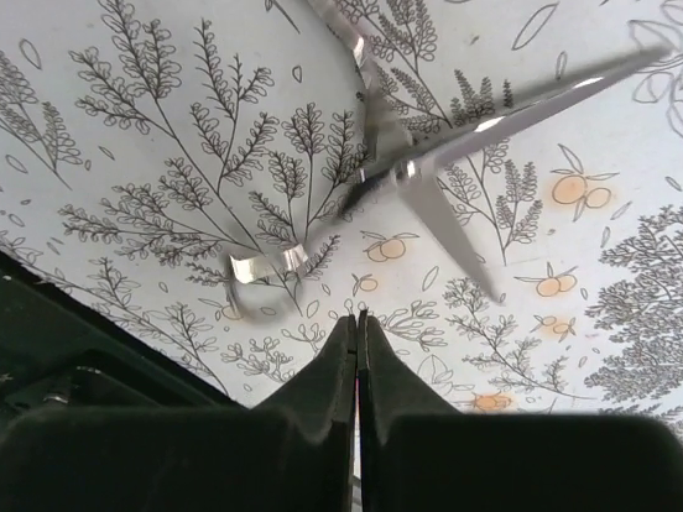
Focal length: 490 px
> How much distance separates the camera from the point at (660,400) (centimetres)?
25
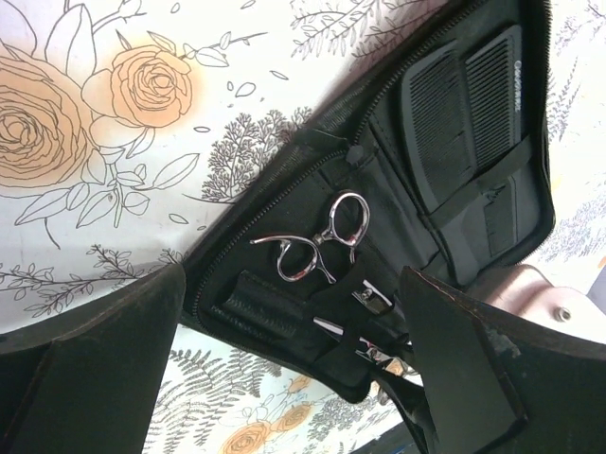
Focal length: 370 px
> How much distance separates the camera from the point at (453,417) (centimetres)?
10
